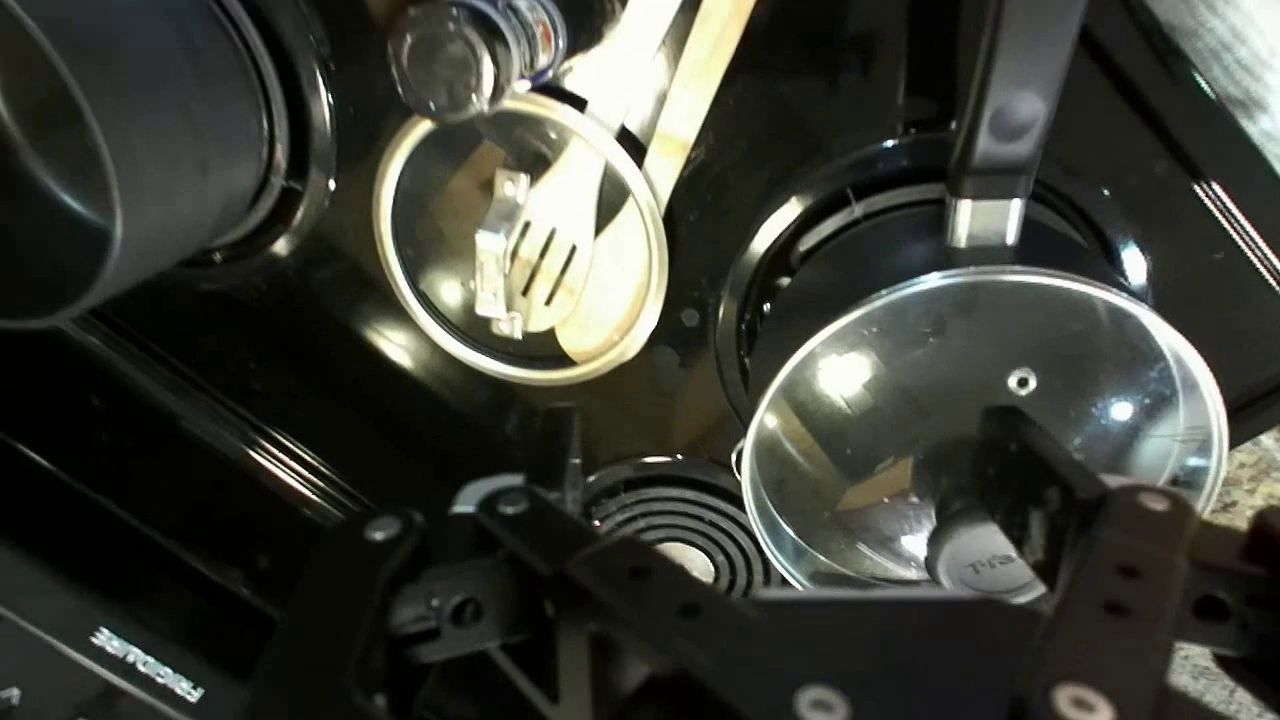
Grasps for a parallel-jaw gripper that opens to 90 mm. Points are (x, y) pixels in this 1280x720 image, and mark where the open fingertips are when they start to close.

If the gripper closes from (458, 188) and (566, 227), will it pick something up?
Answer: Yes

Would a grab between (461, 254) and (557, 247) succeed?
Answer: Yes

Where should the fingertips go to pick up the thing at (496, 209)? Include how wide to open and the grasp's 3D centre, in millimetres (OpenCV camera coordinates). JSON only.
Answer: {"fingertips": [[455, 225], [566, 242]], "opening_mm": 63, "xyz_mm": [-74, -71, 407]}

